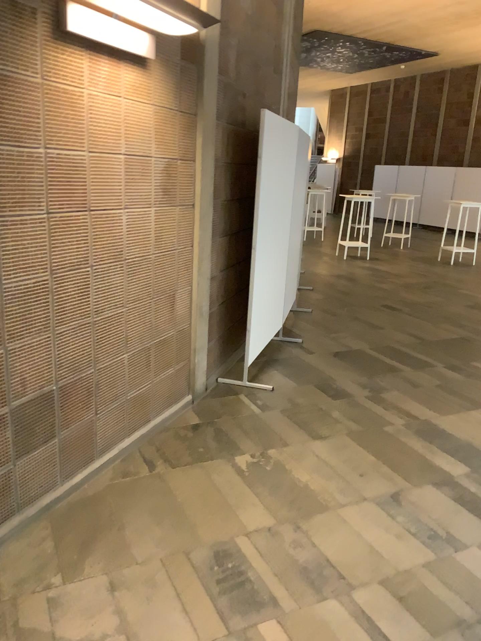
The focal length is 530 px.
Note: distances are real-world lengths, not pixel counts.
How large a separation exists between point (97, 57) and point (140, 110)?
36 centimetres

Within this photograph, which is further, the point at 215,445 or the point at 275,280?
the point at 275,280

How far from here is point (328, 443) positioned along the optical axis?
10.4ft

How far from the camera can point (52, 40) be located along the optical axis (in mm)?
2037

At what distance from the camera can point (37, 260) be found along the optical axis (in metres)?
2.15

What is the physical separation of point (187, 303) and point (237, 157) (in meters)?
1.33

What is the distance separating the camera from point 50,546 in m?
2.21

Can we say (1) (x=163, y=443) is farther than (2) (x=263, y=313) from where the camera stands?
No

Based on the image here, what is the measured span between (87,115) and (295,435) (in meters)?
2.11

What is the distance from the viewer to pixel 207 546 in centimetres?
225

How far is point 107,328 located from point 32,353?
0.50 meters

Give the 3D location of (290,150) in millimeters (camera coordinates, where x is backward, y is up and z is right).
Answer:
(-4215, 1337, 389)

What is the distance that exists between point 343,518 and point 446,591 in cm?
54

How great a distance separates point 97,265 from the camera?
8.23ft

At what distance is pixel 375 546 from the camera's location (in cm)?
229

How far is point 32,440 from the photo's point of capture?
2283 mm

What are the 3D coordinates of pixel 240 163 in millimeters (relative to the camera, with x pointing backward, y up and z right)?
(-4094, 1202, -8)

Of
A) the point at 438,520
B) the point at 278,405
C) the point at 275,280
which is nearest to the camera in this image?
the point at 438,520

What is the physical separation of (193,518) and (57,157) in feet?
5.49

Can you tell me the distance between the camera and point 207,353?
3.85 m

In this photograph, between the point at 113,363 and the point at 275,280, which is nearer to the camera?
the point at 113,363

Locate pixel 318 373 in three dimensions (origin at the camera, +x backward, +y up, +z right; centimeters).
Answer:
(-429, -44, 62)

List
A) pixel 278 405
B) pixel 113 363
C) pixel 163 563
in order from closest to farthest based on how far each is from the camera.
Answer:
pixel 163 563, pixel 113 363, pixel 278 405
